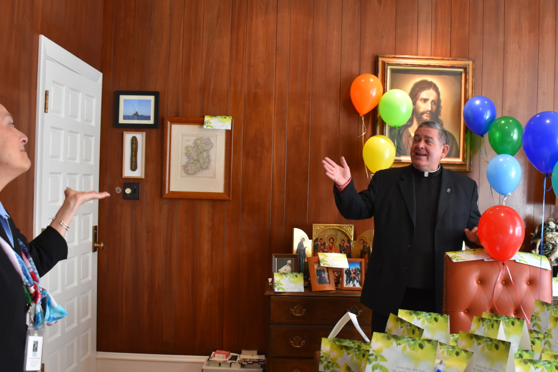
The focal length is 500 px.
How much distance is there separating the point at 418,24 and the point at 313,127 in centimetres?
113

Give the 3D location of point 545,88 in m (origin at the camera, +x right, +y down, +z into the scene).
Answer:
(2.05, -0.75, 3.80)

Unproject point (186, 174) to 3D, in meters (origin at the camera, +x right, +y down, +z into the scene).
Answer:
(-0.70, -0.08, 3.75)

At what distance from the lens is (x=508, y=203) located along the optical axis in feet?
12.3

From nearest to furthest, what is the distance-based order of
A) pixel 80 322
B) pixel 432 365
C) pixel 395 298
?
pixel 432 365 → pixel 395 298 → pixel 80 322

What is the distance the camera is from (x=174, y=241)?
12.3 ft

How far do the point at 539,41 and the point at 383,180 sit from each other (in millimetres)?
2169

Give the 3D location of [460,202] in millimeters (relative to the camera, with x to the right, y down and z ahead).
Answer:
(934, 87, 2536)

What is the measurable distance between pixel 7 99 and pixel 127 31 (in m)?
1.51

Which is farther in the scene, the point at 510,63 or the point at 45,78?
the point at 510,63

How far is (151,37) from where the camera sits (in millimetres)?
3771

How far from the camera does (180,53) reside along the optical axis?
3765mm

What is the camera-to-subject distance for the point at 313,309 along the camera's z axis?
3.28 metres

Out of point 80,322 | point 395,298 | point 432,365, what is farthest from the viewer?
point 80,322

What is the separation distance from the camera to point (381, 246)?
2547mm

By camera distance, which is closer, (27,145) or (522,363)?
(522,363)

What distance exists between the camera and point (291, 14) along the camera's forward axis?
3.77 m

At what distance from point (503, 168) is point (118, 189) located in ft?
8.97

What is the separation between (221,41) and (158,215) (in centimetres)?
140

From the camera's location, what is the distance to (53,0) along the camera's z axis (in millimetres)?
2956

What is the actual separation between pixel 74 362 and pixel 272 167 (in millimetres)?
1914

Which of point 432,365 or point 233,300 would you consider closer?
point 432,365

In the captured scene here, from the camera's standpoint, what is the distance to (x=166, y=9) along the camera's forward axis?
377 cm
